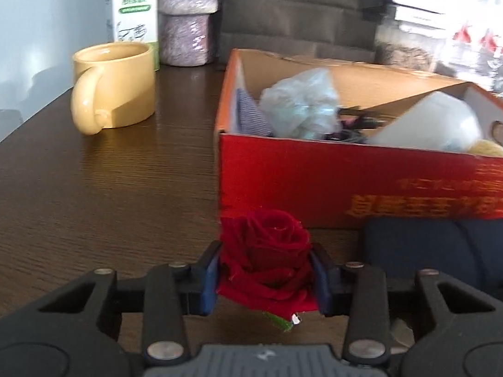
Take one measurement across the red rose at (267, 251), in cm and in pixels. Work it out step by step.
True size ≈ 4.1 cm
Endpoints: (267, 210), (267, 311)
Size in pixels = 311 − 210 = 101 px
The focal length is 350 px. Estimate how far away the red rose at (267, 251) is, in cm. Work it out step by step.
Distance from the camera = focal length × true size / size in pixels = 350 × 4.1 / 101 = 14.2 cm
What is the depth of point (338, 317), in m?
0.176
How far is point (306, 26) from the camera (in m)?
0.520
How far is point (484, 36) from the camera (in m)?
0.557
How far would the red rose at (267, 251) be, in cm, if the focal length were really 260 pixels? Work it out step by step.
Distance from the camera = focal length × true size / size in pixels = 260 × 4.1 / 101 = 10.6 cm
